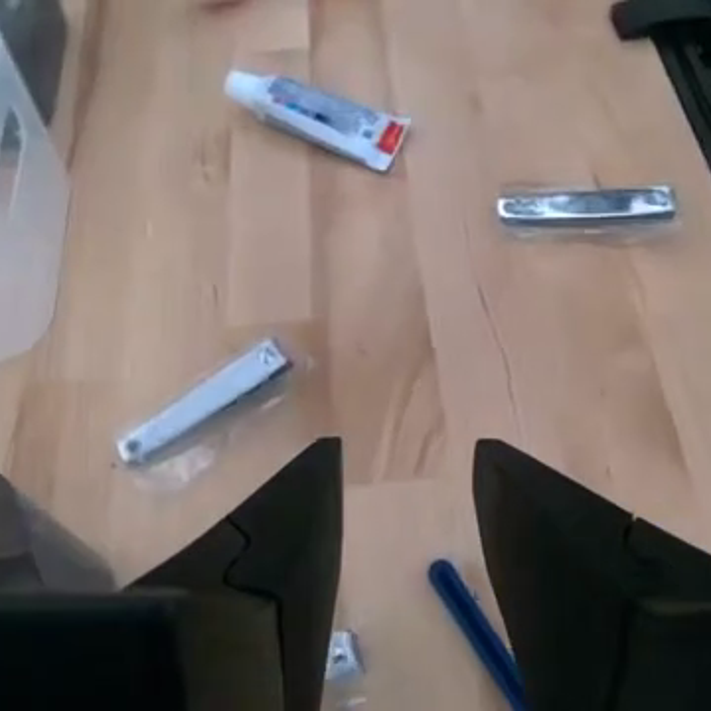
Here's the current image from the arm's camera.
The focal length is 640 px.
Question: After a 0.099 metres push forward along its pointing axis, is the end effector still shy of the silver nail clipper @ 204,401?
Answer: Yes

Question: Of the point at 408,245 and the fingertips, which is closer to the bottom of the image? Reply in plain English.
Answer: The fingertips are nearer the bottom of the image than the point at 408,245.

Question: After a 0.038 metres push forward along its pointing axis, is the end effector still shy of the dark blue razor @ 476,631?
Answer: Yes

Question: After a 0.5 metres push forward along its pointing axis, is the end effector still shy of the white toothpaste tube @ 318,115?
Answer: No

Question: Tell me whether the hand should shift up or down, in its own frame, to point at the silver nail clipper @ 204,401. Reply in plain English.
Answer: To aim directly at the silver nail clipper @ 204,401, the end effector must shift, in its own frame, down.

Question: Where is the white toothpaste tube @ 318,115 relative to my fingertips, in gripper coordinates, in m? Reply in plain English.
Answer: The fingertips will meet the white toothpaste tube @ 318,115 after a gripper-frame move of 0.029 metres to the left, 0.063 metres up and 0.266 metres forward.

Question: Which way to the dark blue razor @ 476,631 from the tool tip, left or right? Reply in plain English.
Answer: Compared with the jaws, the dark blue razor @ 476,631 is off to the right.

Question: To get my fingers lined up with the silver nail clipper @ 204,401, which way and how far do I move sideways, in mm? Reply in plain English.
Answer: The left-right offset of the silver nail clipper @ 204,401 with respect to the end effector is 73 millimetres to the left.

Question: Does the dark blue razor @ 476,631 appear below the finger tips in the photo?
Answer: Yes.

